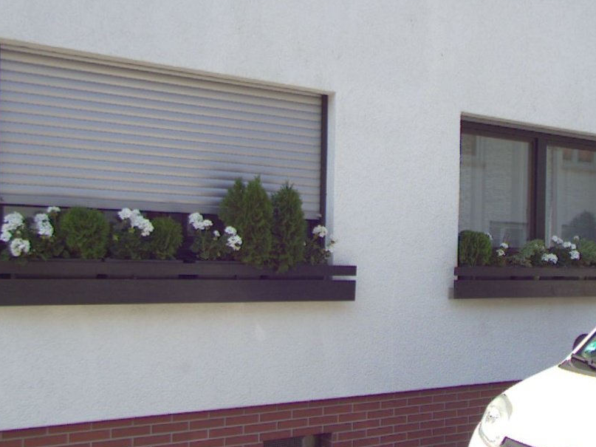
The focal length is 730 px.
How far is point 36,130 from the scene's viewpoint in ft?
13.7

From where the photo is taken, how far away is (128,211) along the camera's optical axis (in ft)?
14.9

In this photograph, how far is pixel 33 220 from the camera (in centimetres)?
398

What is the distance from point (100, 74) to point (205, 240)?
1139 mm

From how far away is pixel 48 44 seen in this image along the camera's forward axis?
165 inches

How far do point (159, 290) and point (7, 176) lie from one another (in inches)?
41.3

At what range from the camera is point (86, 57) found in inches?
171

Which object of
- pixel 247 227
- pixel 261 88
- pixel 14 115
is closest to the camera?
pixel 14 115

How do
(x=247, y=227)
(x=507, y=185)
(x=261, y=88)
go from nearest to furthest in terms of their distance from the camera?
(x=247, y=227) → (x=261, y=88) → (x=507, y=185)

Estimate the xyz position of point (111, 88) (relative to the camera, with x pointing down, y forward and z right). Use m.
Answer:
(-0.78, 4.42, -1.13)

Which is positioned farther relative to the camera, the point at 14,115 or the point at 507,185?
the point at 507,185

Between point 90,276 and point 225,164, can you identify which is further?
point 225,164

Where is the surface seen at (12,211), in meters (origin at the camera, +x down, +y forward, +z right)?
(-0.07, 4.44, -1.74)

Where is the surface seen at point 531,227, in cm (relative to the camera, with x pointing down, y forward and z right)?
(3, 632, 203)

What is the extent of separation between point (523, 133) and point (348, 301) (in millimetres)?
2279

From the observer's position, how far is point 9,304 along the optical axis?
12.9 ft

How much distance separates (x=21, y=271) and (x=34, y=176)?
1.84ft

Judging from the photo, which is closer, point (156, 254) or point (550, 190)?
point (156, 254)

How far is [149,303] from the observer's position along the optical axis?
4360 millimetres

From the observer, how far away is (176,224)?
15.9 feet

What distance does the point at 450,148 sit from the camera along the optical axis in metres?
5.67

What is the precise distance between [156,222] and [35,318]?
856 mm

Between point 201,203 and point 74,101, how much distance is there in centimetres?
98
